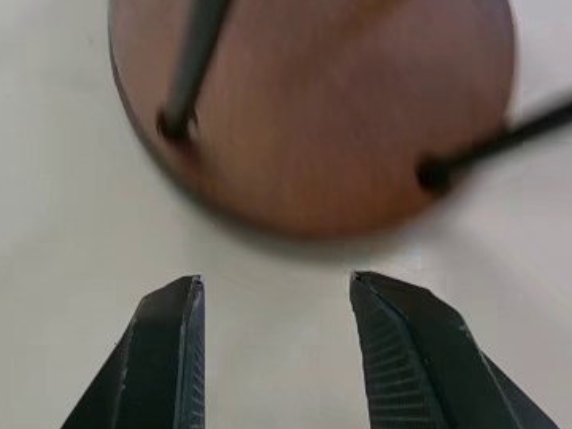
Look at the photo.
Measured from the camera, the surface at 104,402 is 7 cm away.
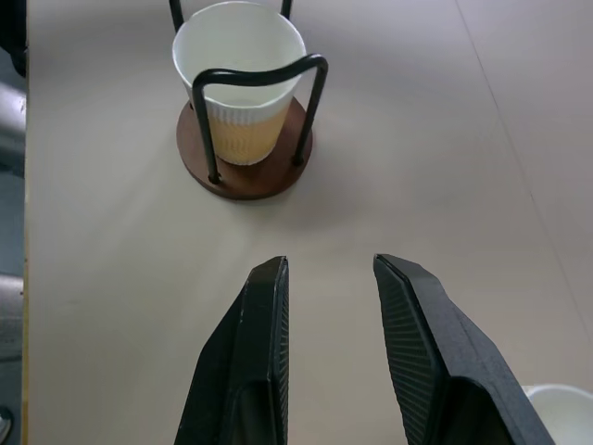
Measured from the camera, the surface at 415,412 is 7 cm away.
